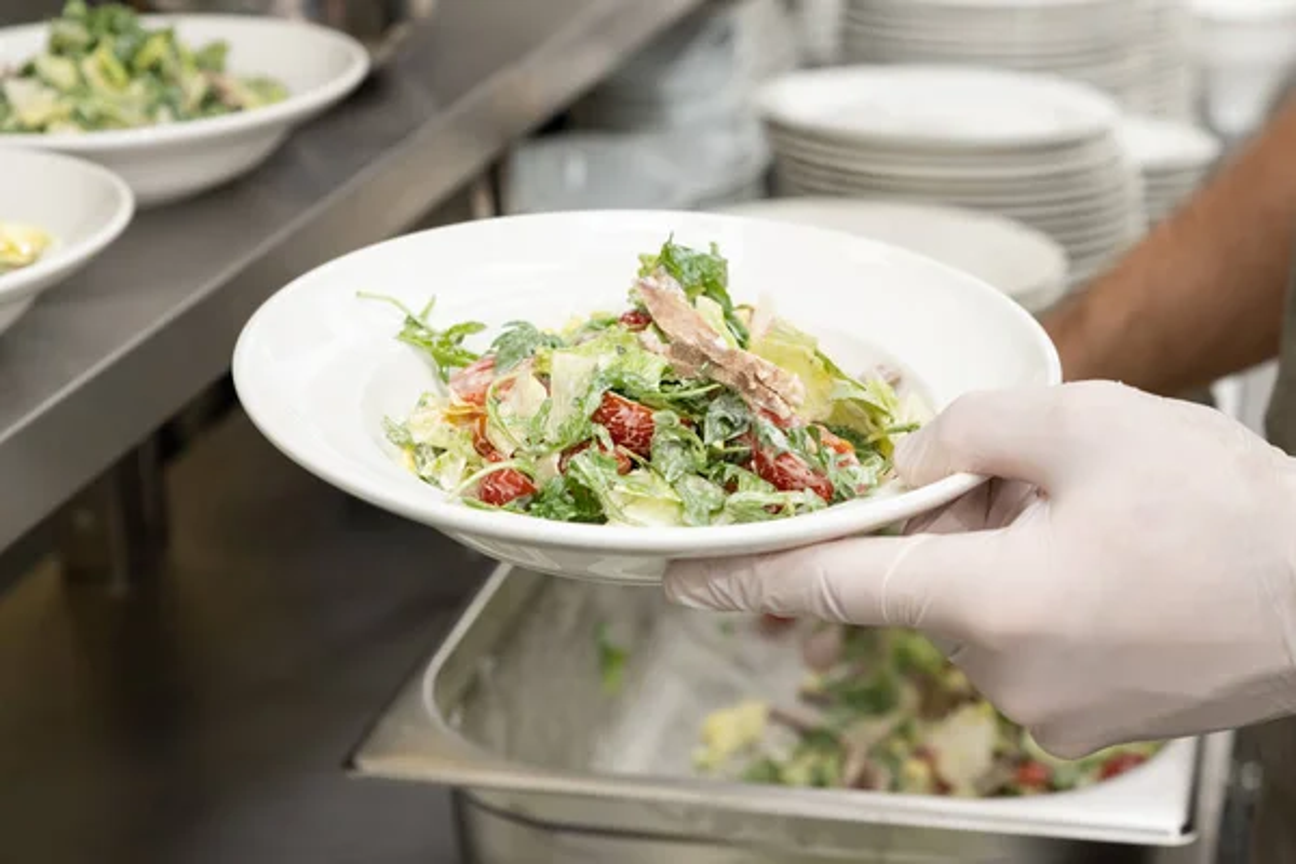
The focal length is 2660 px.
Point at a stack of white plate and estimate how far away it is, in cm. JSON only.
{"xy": [962, 150], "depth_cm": 164.7}
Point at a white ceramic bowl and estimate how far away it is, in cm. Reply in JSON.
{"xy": [577, 271], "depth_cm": 95.0}
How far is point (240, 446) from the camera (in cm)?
158.5
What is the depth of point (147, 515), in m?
1.43
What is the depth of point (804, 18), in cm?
212.1
